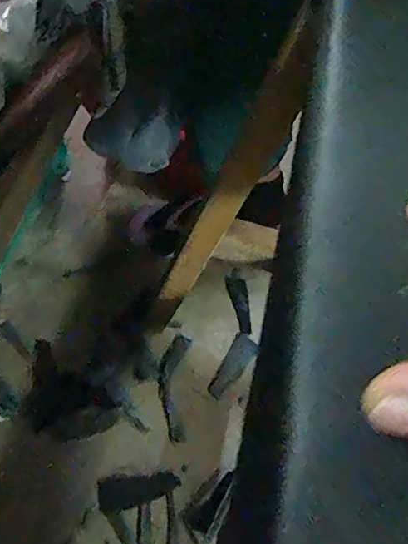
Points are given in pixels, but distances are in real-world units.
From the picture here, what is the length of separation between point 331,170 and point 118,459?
0.522 m

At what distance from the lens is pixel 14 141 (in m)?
0.496

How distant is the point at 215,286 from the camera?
2.332ft

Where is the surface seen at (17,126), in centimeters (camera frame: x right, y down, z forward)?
(-20.6, -16.1, 49.1)

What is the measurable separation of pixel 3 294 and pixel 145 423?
0.888 ft

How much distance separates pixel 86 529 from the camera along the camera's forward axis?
20.98 inches

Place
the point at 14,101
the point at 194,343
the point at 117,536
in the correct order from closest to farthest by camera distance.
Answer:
the point at 14,101, the point at 117,536, the point at 194,343

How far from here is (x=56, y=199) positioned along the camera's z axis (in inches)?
30.50

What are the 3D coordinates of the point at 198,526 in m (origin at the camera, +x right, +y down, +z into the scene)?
(-0.008, 0.271, 0.544)

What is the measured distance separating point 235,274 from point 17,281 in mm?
326

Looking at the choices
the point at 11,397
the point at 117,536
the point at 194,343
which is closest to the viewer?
the point at 117,536

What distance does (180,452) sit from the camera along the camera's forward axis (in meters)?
0.592

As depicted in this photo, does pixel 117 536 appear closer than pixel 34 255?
Yes

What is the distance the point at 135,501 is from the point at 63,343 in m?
0.208

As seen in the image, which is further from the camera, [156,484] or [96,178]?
[96,178]

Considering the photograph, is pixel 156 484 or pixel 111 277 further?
pixel 111 277

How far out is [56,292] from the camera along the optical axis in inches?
26.84

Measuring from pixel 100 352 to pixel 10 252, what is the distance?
8.81 inches

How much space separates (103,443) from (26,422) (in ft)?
0.315

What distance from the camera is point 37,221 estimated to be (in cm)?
74.7

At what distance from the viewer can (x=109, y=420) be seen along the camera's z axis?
59.7 centimetres

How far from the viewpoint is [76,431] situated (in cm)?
58.4

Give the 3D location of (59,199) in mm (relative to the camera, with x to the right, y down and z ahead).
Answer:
(-247, -125, 777)
